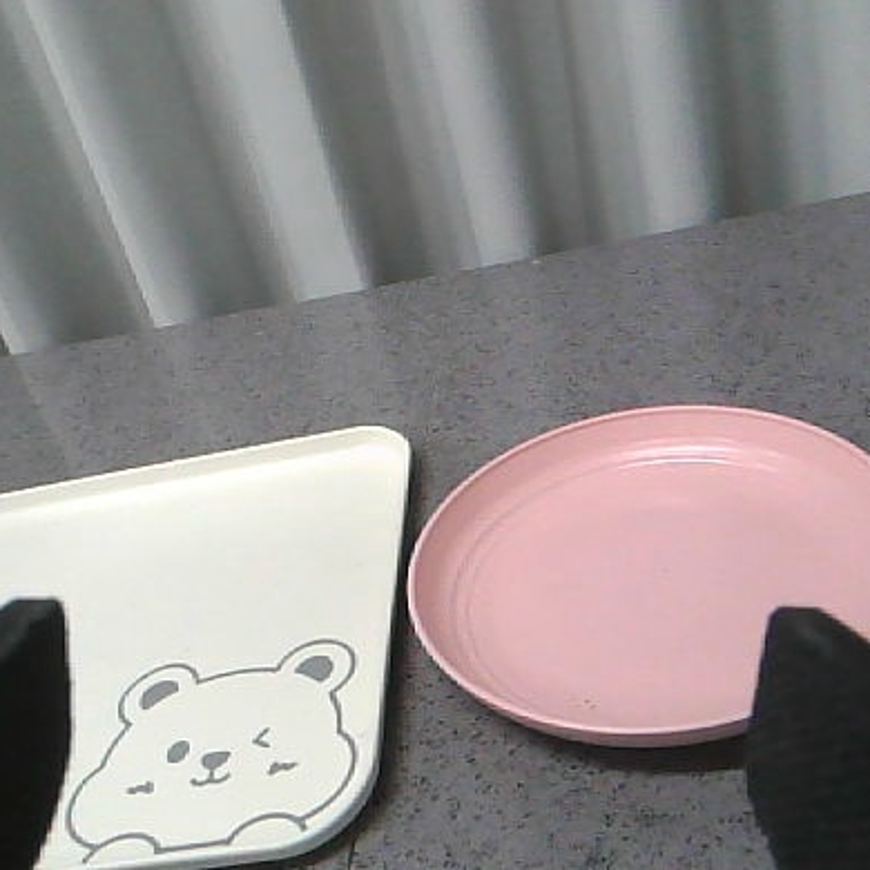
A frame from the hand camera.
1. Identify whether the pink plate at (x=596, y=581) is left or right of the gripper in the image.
right
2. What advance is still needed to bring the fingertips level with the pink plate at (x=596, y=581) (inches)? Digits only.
11.7
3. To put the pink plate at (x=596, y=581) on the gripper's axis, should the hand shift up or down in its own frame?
down
